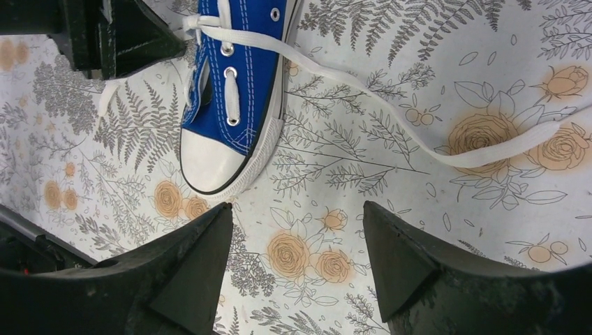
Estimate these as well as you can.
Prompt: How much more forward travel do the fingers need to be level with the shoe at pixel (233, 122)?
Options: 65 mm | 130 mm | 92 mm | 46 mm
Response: 92 mm

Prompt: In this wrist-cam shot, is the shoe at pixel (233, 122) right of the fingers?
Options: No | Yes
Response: No

